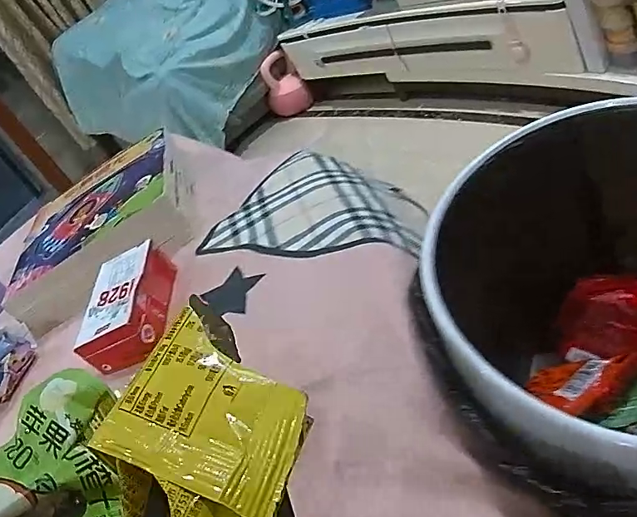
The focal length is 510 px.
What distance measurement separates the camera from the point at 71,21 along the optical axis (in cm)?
218.3

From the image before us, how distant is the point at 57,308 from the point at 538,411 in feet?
1.21

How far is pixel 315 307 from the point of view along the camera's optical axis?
0.827ft

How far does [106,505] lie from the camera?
15.1cm

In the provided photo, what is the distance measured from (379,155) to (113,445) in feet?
4.52

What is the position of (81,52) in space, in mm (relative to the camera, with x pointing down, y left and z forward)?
(-960, 983, 1974)

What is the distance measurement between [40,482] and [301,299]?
0.15 metres

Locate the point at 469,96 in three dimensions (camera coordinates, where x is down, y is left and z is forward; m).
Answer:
(-0.476, -0.449, 1.400)

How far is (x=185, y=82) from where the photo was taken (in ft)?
5.60

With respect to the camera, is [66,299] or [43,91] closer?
[66,299]

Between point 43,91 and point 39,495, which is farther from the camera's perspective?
point 43,91

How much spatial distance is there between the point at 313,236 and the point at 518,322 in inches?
4.93

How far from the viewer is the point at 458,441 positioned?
0.521 feet

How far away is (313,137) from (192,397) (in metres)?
1.65

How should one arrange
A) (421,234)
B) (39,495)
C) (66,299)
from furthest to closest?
(66,299), (421,234), (39,495)

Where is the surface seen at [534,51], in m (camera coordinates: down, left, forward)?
(-0.517, -0.541, 1.104)

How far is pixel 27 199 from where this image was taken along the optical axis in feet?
11.43

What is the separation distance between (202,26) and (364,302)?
1.81 metres

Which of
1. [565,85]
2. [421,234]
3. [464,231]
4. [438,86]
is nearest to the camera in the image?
[464,231]

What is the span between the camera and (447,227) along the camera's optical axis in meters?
0.22

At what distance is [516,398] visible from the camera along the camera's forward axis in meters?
0.13

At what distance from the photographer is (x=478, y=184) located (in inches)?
9.22

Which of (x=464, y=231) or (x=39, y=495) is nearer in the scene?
(x=39, y=495)
